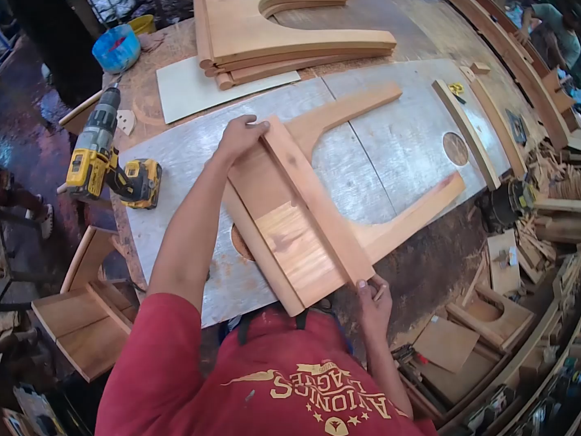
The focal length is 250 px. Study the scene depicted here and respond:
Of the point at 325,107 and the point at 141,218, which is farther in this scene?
the point at 325,107

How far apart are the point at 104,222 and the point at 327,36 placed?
168.2 centimetres

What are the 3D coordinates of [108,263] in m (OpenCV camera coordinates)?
(-1.184, 0.313, 1.315)

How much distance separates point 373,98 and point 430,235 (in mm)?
1213

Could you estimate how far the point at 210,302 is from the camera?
0.495 metres

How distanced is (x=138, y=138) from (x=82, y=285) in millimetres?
798

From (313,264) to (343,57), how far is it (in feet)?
1.915

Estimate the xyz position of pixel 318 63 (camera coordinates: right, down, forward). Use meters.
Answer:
(0.084, -0.436, 0.616)

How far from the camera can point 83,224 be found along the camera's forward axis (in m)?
1.452

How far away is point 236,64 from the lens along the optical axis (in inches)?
21.32

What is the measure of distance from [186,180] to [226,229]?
0.153m

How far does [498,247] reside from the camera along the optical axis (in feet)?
4.942

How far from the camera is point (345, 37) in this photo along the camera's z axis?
1.776ft

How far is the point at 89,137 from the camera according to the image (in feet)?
0.923

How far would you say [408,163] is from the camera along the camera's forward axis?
60.4cm

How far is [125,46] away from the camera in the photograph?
0.522 m

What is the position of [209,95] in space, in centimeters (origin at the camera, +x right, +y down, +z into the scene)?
(-21.2, -32.3, 58.6)

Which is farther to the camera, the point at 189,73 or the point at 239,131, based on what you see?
the point at 189,73

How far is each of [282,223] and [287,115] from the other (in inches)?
10.83

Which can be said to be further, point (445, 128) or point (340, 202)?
point (445, 128)

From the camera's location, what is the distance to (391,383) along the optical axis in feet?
1.219
